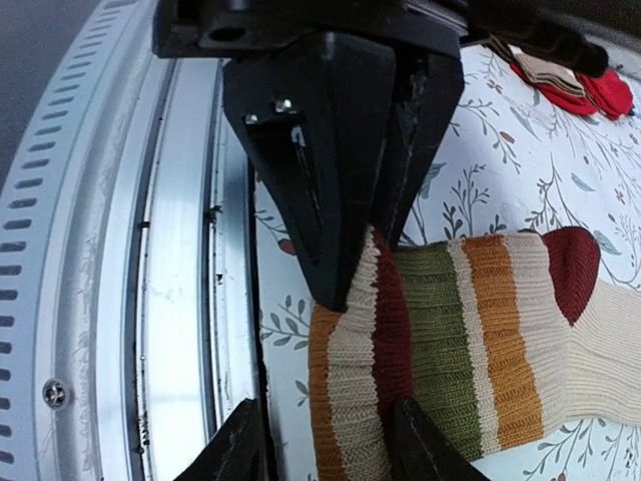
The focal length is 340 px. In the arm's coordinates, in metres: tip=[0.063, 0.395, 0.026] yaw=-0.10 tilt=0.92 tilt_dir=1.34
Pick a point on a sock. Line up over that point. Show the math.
Sock: pixel (359, 346)
Going straight down, the gripper lands at: (326, 412)
Offset right in the image ≈ 0.007 m
Offset up in the image ≈ 0.019 m
Image right, in the arm's axes = (cos(yaw), sin(yaw)) = (cos(-0.10), sin(-0.10)) = (0.995, -0.100)
Image up, in the arm's axes = (-sin(yaw), cos(yaw)) = (0.100, 0.995)
Move = offset right · image right + offset up · image up = 0.007 · (0.995, -0.100) + 0.019 · (0.100, 0.995) = (0.009, 0.018) m
Goal = tip + move = (0.063, 0.395) + (0.009, 0.018) = (0.072, 0.413) m
Length of the move = √(0.009² + 0.018²) = 0.02012 m
Lined up to begin with (within 0.02 m)? 0.02012 ≥ 0.02, so no
